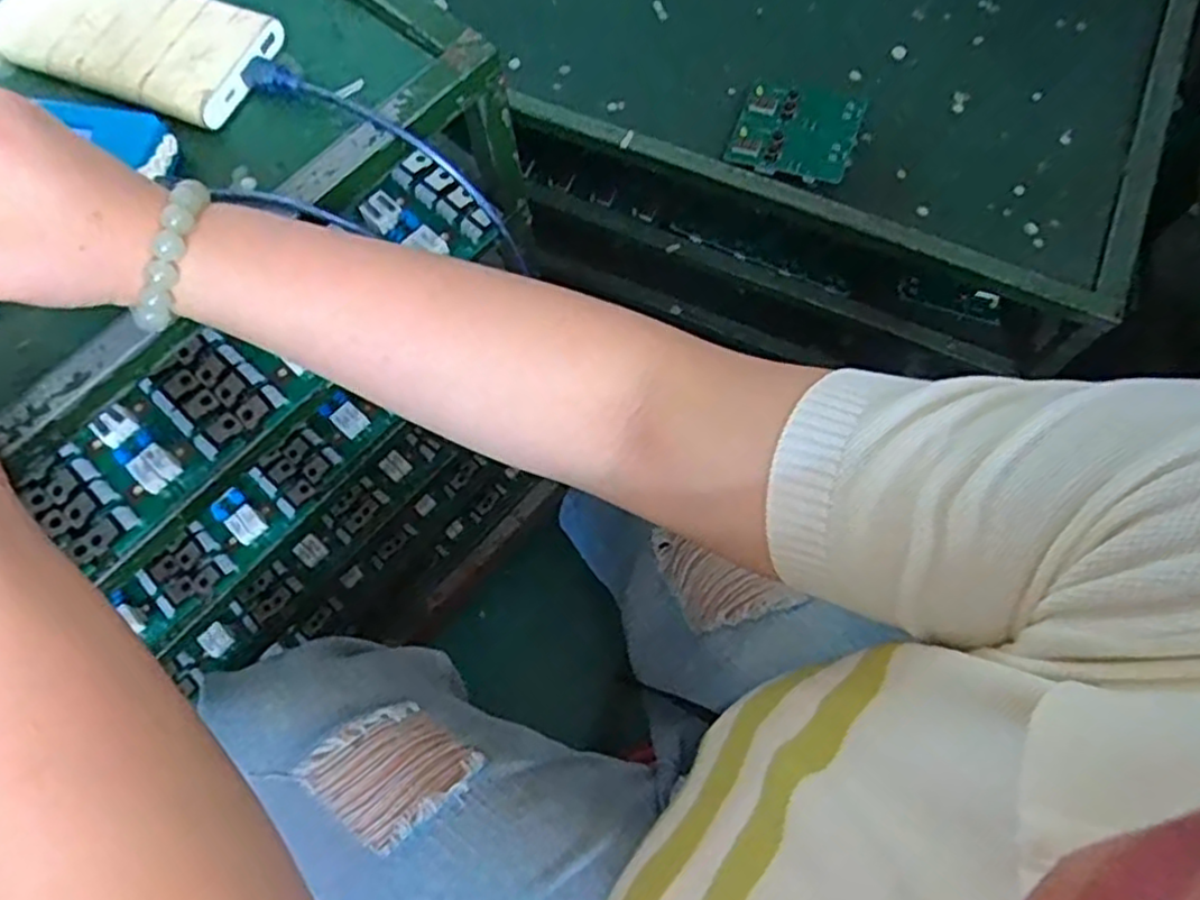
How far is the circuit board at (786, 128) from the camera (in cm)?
68.2
